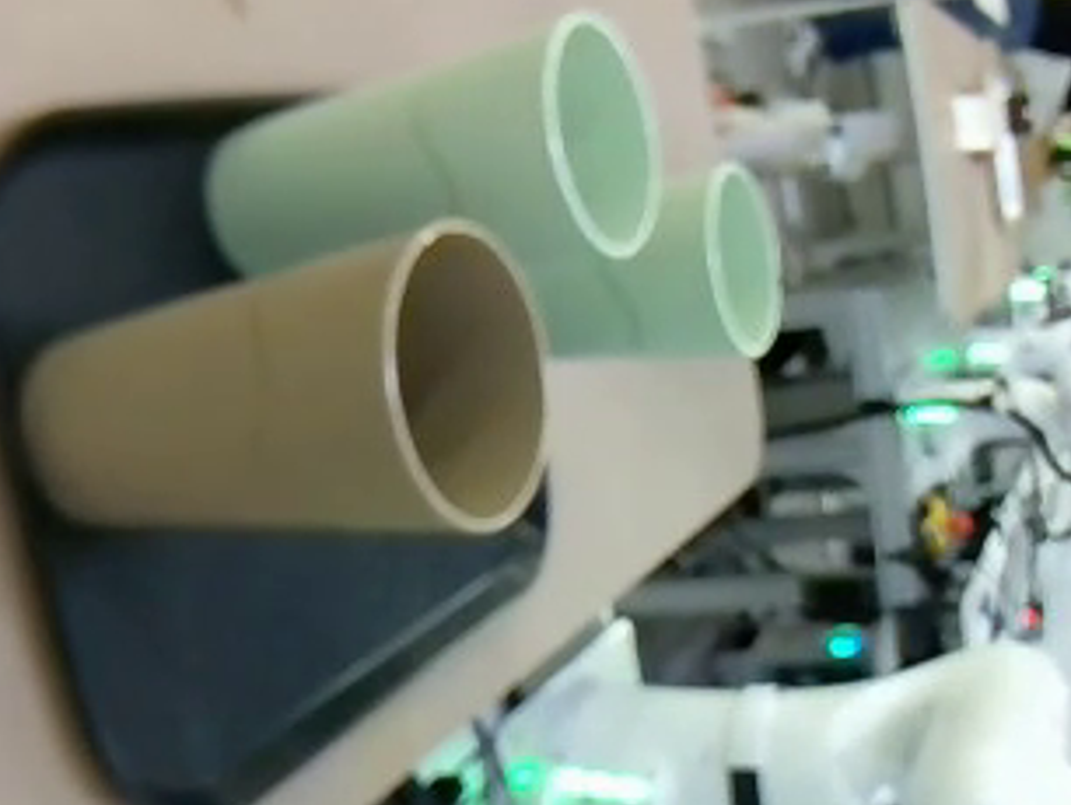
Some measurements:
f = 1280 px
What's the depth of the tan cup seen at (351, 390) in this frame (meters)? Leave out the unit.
0.314

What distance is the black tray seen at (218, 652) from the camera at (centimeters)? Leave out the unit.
47.5

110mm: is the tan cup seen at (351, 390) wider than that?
no

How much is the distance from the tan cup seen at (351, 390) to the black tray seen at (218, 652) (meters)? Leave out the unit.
0.195

